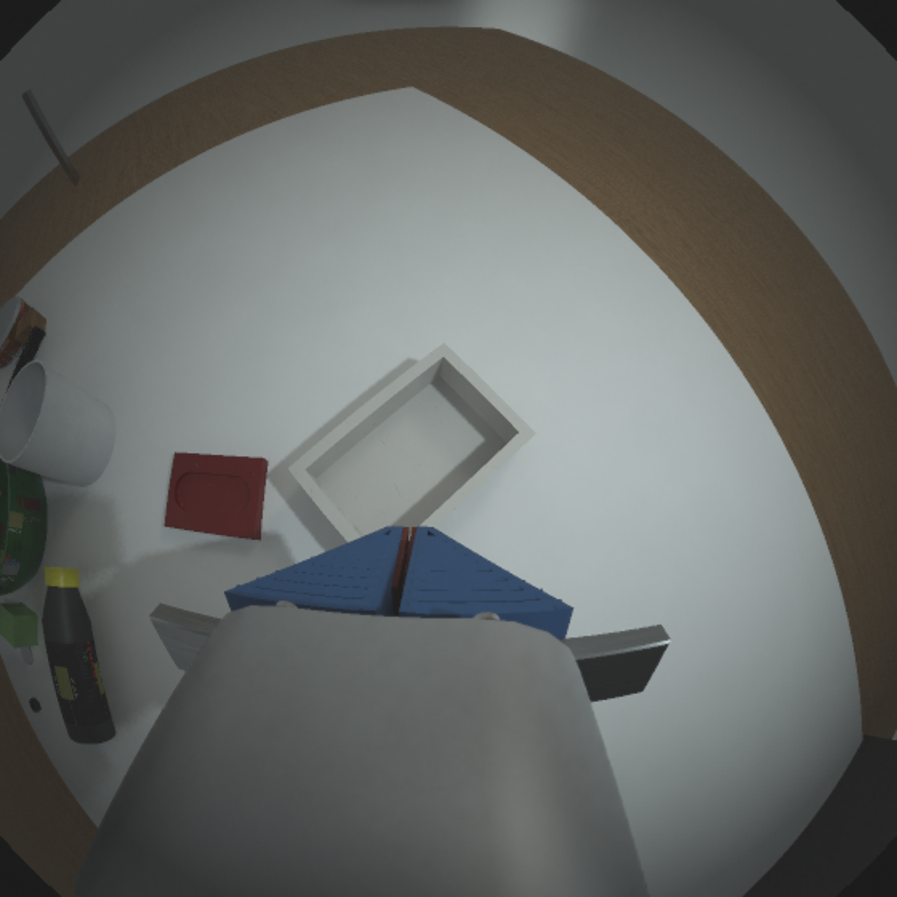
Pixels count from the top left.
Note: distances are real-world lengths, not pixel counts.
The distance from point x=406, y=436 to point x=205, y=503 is 13.5 centimetres.
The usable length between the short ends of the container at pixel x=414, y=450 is 9.9 centimetres.
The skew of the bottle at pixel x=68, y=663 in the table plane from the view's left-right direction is 82°.
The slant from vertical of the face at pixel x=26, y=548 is 11°.
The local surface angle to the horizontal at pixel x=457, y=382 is 87°.
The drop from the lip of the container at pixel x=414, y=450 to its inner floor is 2.5 centimetres.
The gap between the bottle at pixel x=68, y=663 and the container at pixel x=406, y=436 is 19.6 centimetres.
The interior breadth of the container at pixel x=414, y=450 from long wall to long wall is 6.1 centimetres.
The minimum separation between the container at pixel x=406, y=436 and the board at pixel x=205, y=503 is 2.5 centimetres.
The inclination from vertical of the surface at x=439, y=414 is 90°.
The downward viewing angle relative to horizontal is 73°.
